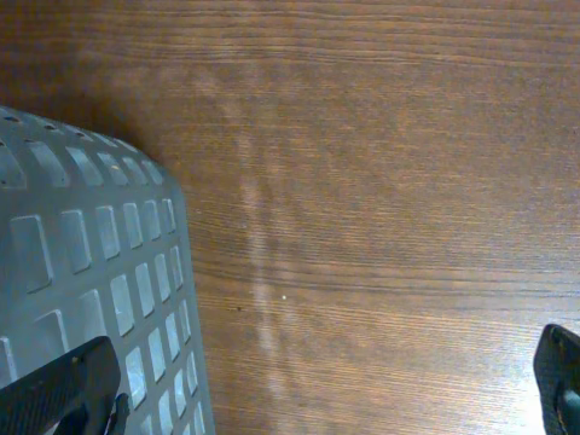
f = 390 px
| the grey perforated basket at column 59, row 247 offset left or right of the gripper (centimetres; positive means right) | -9.9 |
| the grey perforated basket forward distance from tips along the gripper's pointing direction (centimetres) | 6.0 |
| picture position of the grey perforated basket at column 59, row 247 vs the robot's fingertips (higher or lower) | higher |
